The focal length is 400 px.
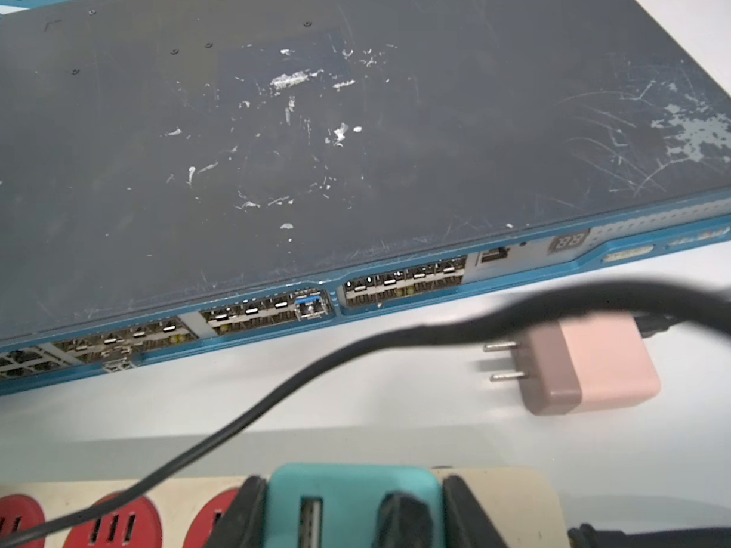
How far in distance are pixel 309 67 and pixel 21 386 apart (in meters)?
0.228

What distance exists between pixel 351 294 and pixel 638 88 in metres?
0.180

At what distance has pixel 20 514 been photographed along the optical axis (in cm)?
14.8

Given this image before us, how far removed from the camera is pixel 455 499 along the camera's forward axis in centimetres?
8.5

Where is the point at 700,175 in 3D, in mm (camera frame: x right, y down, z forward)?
(148, -41, 184)

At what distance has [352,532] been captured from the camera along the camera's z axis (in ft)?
0.272

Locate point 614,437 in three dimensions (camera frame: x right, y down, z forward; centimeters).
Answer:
(10.5, 6.5, 17.5)

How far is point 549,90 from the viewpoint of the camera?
218 millimetres

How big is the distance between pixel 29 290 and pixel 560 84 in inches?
11.15

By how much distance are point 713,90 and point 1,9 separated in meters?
0.579

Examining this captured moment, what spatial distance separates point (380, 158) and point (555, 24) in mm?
144

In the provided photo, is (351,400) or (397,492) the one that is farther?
(351,400)

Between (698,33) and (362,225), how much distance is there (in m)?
0.308

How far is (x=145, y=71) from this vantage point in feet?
0.847

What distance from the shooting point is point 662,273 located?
211 mm

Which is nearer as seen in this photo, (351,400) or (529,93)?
(351,400)

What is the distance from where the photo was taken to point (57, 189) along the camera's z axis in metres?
0.211

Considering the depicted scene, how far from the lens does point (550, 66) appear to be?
0.228 m

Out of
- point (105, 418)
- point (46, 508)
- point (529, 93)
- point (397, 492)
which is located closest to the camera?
point (397, 492)

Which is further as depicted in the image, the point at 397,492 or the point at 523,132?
the point at 523,132

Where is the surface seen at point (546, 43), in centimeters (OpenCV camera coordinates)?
(10.5, -12.5, 23.7)

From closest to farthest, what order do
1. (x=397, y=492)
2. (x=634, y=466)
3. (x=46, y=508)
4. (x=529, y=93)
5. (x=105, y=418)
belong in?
(x=397, y=492), (x=46, y=508), (x=634, y=466), (x=105, y=418), (x=529, y=93)

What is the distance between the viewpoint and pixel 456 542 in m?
0.081
